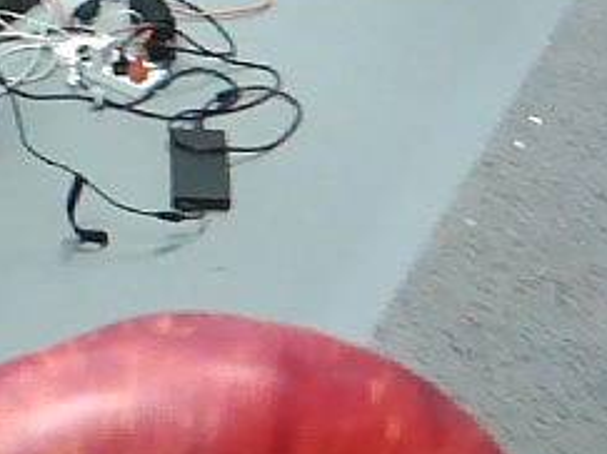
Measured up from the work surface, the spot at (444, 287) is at 0 centimetres.
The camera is 42 centimetres above the work surface.
